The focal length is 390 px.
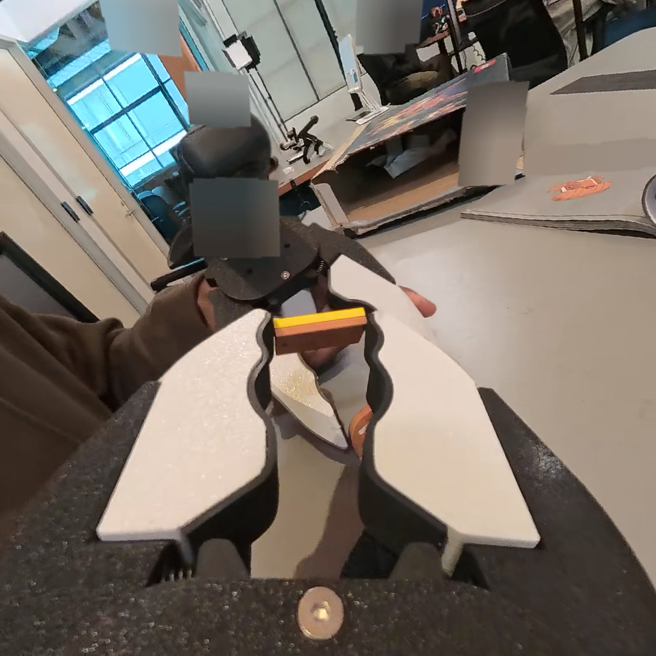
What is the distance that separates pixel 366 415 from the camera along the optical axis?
22.1 centimetres

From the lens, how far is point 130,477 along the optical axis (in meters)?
0.069

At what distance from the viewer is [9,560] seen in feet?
0.185

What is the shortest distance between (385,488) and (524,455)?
0.097ft

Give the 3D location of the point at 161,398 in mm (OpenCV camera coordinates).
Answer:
(-38, 16, 87)

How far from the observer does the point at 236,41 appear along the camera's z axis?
14.798 feet

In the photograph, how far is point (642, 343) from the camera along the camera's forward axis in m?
0.204

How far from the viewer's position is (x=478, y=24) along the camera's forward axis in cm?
207.3

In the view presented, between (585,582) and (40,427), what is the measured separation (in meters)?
0.310

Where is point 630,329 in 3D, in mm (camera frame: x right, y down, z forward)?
(162, 2, 214)

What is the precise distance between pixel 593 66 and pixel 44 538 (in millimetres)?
846

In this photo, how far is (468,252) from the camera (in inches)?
14.05

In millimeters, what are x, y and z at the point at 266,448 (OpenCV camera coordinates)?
(-12, 24, 76)

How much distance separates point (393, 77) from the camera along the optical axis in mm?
3811

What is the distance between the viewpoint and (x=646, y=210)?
0.835 feet

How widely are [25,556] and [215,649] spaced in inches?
1.35
